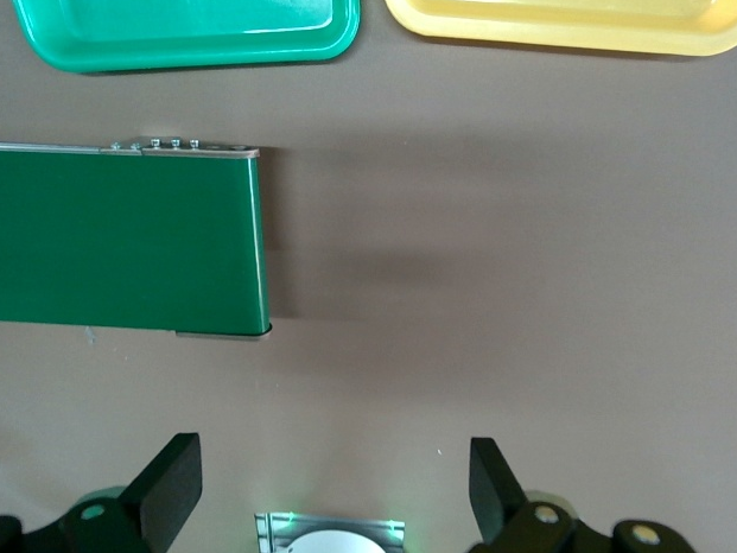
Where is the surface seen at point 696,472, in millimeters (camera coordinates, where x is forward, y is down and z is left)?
(525, 229, -381)

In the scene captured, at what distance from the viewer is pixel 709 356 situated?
1.502 feet

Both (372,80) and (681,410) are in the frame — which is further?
(681,410)

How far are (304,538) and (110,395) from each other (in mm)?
301

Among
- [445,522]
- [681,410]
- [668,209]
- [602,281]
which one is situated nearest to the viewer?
[668,209]

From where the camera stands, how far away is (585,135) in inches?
14.78

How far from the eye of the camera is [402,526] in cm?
59.9

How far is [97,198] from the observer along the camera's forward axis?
34.8 cm

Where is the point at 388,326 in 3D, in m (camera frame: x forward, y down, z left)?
(0.466, 0.051, -0.020)

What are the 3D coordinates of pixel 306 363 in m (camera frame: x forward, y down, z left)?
(0.492, 0.094, 0.066)

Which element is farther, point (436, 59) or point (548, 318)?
point (548, 318)

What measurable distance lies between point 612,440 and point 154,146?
557 millimetres

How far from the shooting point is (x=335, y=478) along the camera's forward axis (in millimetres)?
567

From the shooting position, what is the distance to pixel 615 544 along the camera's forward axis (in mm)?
97

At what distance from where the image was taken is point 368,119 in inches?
14.96

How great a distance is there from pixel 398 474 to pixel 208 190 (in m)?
0.404

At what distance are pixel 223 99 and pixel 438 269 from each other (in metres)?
0.240

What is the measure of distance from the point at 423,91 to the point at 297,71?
10.2 centimetres

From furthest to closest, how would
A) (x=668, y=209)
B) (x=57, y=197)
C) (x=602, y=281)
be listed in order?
(x=602, y=281) > (x=668, y=209) > (x=57, y=197)

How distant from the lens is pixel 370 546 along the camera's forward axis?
1.940 ft

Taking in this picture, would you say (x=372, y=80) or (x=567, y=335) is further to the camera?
(x=567, y=335)

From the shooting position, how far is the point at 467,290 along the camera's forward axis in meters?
0.443

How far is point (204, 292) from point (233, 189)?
9.3 centimetres
